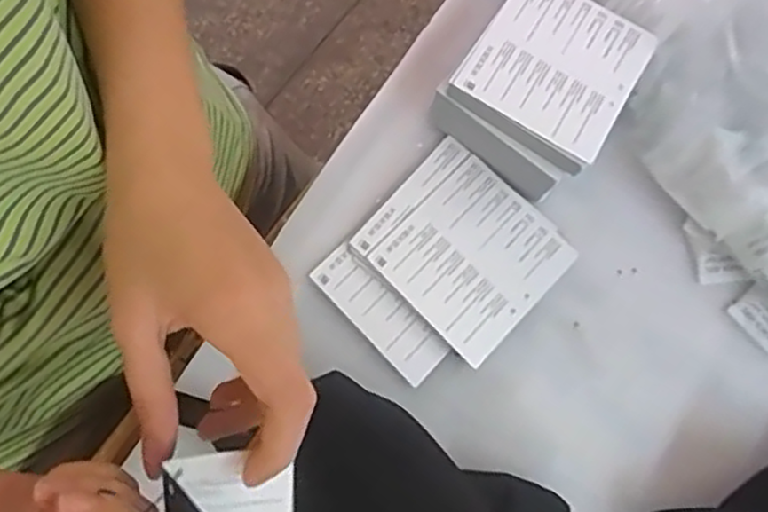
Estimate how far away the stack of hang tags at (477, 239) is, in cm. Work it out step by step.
Opposite edges: (396, 190), (529, 313)
Real size ≈ 11.1 cm
Size in pixels = √((529 − 396)² + (313 − 190)²) = 181 px
Focal length ≈ 710 px
Depth = focal length × real size / size in pixels = 710 × 11.1 / 181 = 43.5 cm
